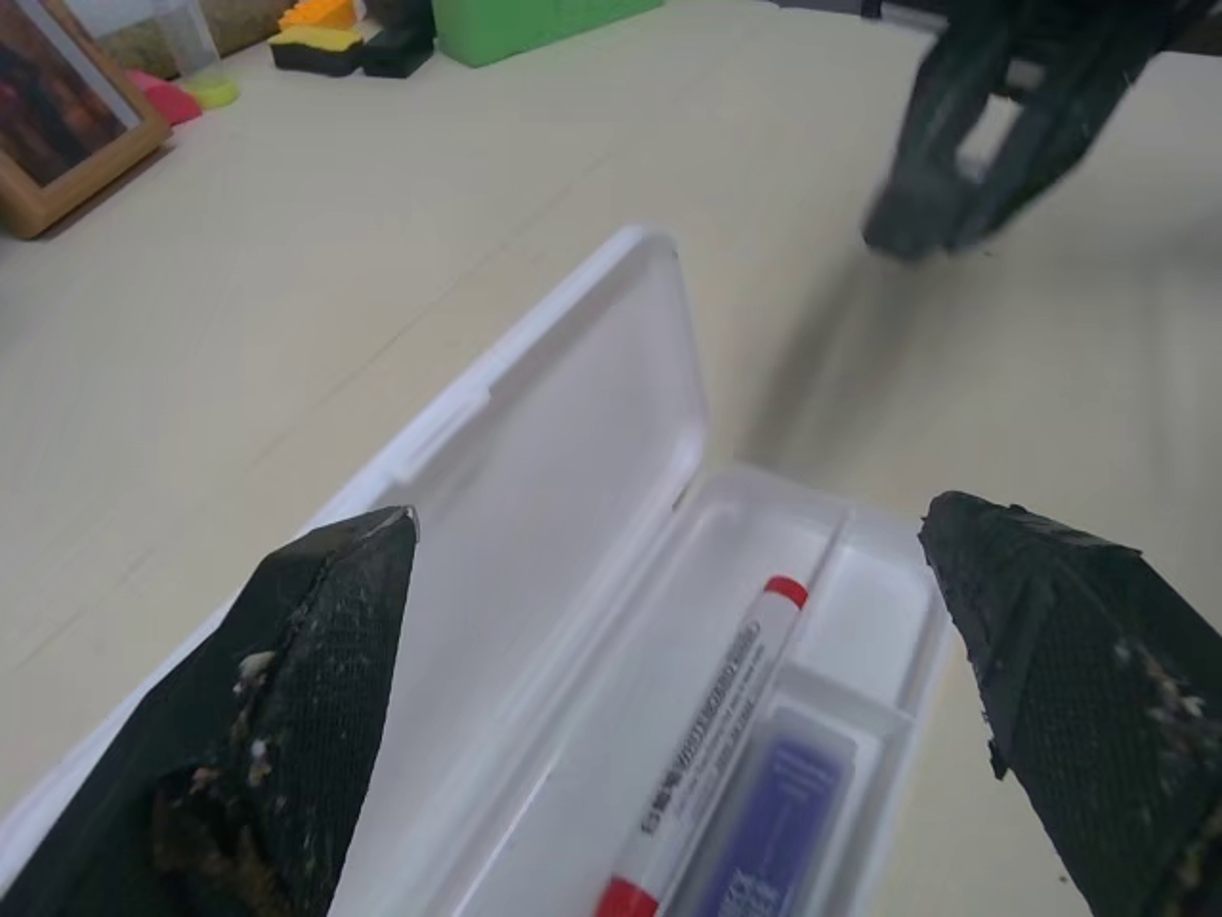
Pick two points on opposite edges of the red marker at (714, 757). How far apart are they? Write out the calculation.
Actual size ≈ 1.6 cm
Edge pixels: (682, 741), (733, 767)
Apparent size = √((733 - 682)² + (767 - 741)²) = 57 px
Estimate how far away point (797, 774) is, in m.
0.195
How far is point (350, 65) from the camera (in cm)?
60.2
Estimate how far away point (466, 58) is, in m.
0.592
